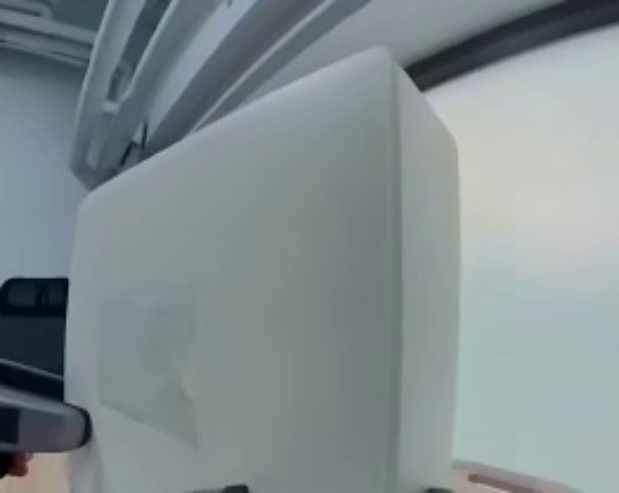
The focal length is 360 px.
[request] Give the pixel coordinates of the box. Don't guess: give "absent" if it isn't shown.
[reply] [279, 352]
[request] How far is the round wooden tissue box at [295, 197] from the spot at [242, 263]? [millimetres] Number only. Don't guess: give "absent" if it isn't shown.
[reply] absent
